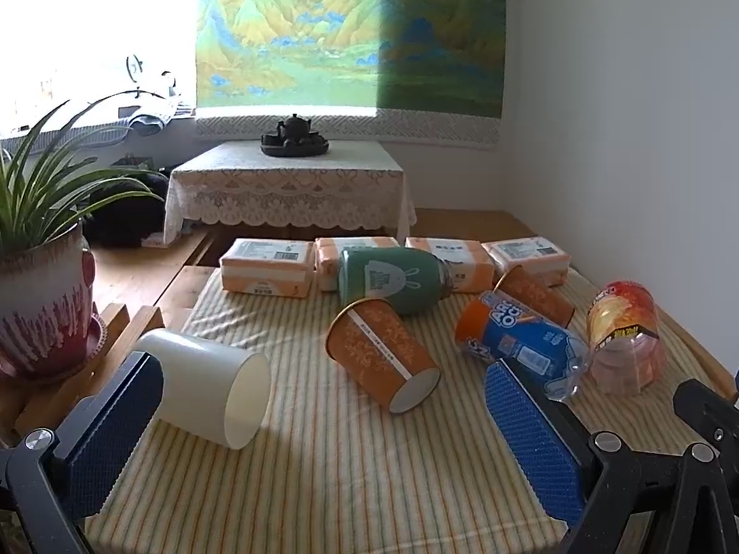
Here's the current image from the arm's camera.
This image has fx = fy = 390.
1. Dragging the potted plant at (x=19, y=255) to the right in the image: away from the centre or toward the centre?
toward the centre
2. Reading the image from left to right, which do you come to first, the orange paper cup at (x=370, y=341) or the potted plant?
the potted plant
3. In a re-render with exponential distance fog, which would show stronger contrast, the potted plant or the green bunny bottle at (x=409, y=278)?
the potted plant
4. Plotting raw top-origin pixel (x, y) centers on a standard y-up chart, which point sits nearer the chart's top, the potted plant or the orange paper cup?
the orange paper cup
